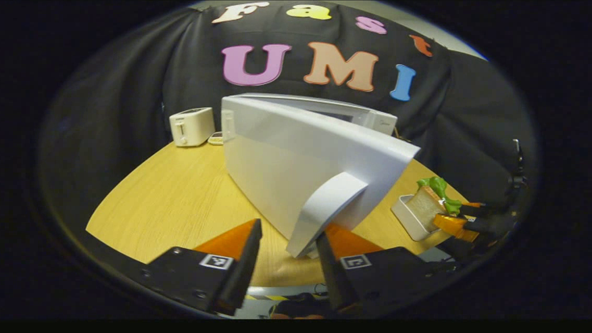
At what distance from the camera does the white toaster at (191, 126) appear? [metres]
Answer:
0.484 m.
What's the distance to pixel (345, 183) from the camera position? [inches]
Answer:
3.9 in.
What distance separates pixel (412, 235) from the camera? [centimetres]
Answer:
26.6 cm.
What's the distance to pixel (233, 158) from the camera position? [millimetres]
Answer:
300 mm.
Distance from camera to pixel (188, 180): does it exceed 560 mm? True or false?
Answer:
False.
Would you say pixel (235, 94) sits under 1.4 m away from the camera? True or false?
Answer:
True.
